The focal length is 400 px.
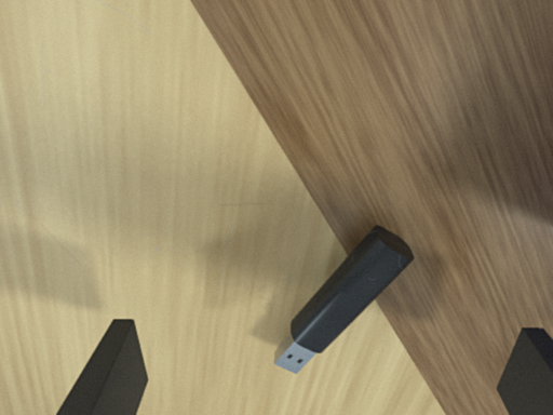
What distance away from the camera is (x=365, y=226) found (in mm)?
105

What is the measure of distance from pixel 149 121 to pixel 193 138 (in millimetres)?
11

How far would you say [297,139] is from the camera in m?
0.10

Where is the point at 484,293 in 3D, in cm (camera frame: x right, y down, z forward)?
(6.0, 2.5, 11.5)

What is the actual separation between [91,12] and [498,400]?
16.6 cm

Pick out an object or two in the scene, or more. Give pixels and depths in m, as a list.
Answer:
- plug [344,296]: 0.104 m

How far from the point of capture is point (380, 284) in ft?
0.33

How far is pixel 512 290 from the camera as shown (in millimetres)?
114

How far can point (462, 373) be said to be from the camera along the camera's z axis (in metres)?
0.13

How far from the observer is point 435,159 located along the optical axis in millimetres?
96

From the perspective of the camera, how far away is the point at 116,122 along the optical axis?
94 millimetres

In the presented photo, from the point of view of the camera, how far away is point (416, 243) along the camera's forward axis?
0.11m

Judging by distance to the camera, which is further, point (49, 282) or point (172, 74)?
point (49, 282)

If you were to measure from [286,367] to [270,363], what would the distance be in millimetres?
14

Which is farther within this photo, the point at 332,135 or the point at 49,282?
the point at 49,282

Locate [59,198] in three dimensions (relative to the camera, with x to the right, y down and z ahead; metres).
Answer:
(-0.057, -0.002, 0.105)

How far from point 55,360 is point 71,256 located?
47mm

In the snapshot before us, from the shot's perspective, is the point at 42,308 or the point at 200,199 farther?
the point at 42,308
